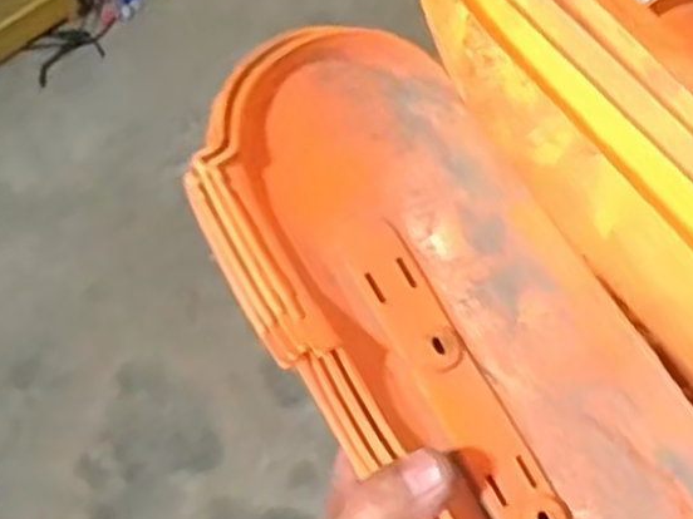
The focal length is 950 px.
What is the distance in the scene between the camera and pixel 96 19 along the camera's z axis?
5.972 ft

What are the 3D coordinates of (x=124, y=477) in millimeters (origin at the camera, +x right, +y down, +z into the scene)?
(-336, 331, 1418)

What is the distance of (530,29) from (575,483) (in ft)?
0.584

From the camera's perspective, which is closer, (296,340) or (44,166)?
(296,340)

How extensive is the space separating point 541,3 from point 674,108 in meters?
0.054

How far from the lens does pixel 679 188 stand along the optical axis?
0.306 meters

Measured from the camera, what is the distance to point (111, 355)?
4.925ft

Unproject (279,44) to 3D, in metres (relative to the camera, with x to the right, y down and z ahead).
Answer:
(-0.025, -0.080, 0.372)

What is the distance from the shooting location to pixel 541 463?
1.242 feet

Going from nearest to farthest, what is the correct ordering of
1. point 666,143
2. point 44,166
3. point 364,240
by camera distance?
point 666,143
point 364,240
point 44,166

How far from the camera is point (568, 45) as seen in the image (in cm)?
30.9

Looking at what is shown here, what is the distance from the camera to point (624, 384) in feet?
1.206

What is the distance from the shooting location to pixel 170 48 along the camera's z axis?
1850 millimetres

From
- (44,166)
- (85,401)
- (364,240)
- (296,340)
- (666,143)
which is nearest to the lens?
(666,143)

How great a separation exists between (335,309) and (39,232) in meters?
1.383

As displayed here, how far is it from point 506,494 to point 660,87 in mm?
164

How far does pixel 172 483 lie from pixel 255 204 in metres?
1.143

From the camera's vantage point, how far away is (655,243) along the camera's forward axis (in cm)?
31.7

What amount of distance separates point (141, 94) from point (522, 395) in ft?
5.147

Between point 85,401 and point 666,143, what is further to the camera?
point 85,401

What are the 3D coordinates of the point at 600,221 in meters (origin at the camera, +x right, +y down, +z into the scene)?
(0.088, -0.013, 0.328)

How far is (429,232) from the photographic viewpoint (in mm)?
397

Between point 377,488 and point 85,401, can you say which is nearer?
point 377,488
